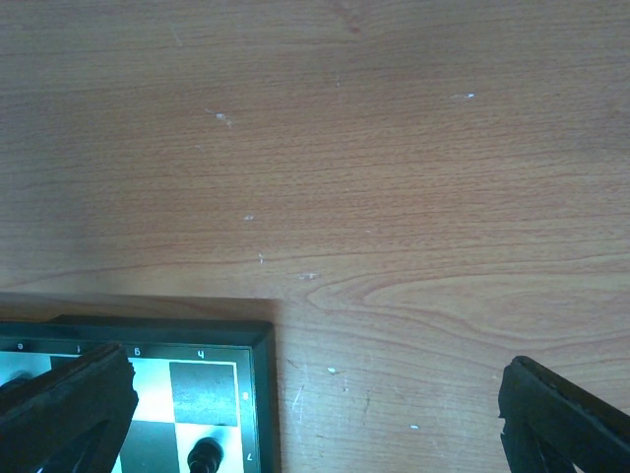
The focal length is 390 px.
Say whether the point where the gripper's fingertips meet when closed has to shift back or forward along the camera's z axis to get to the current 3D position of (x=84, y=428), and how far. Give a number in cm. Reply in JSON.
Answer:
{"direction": "back", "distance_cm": 1.9}

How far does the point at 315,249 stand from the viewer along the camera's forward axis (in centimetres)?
17.7

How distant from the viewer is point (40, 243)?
0.20 m

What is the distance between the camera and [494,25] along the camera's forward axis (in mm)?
153

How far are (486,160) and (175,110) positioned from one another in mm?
139

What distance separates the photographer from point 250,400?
6.94 inches

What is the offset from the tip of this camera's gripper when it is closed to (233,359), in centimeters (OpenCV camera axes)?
(-3.8, 2.2, 7.8)

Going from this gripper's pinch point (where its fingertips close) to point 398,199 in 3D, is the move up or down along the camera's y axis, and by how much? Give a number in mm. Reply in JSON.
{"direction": "up", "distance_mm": 50}

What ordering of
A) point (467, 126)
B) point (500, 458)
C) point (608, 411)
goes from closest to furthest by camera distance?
point (608, 411) → point (467, 126) → point (500, 458)

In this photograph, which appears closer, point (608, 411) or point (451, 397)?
point (608, 411)

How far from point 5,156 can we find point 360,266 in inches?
7.31

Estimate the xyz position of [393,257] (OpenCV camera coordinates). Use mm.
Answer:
(35, 10, 173)

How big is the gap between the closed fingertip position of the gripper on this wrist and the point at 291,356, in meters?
0.10

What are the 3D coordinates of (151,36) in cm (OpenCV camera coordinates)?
(-7.4, -9.0, 17.3)

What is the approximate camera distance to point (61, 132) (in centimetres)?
18.6

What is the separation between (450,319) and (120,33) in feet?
0.65

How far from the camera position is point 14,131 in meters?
0.19

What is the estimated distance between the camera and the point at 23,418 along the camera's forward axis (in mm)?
61

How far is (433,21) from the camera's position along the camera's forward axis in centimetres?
15.6

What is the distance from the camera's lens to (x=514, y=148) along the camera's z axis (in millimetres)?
159

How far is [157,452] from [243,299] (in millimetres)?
87

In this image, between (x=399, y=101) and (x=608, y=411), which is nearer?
(x=608, y=411)

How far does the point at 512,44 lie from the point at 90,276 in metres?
0.22

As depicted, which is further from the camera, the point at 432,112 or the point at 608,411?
the point at 432,112

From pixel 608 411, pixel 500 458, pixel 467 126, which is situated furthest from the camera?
pixel 500 458

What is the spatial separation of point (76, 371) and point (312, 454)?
154 mm

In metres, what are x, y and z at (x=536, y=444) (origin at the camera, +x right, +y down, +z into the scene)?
(0.046, 0.044, 0.080)
